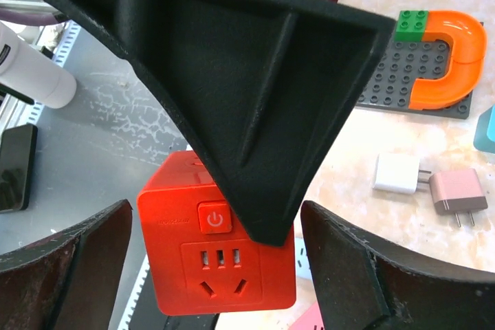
Q: Exercise: find the lateral displacement from the fingertips to the white plug at pixel 397,165.
A) left by 8in
B) right by 8in
A: B) right by 8in
Q: Would the hand remain short of the white plug at pixel 397,165 following a 2in forward move along its axis?
A) Yes
B) No
A: A) Yes
Q: The red cube adapter at pixel 221,273 within 0.9in of the fingers' ends?
A) Yes
B) No
A: B) No
